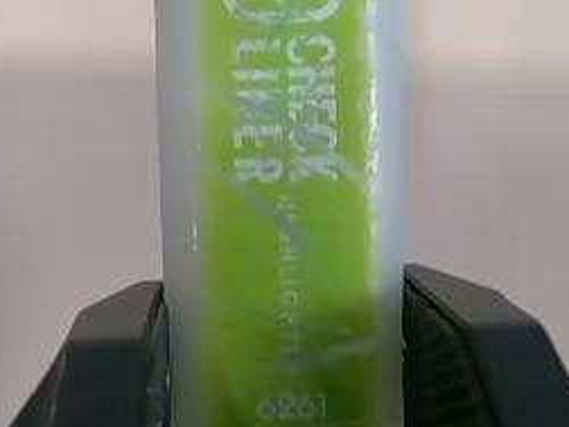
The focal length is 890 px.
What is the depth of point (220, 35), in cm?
8.3
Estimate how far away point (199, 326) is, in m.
0.085
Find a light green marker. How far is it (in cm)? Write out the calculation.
Location: (278, 208)
Edge pixels: (162, 144), (401, 139)
Size in pixels = √((401 - 162)² + (144 - 139)²) = 239 px
True size ≈ 2.3 cm
Depth = focal length · true size / size in pixels = 890 · 2.3 / 239 = 8.6 cm
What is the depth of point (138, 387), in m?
0.069
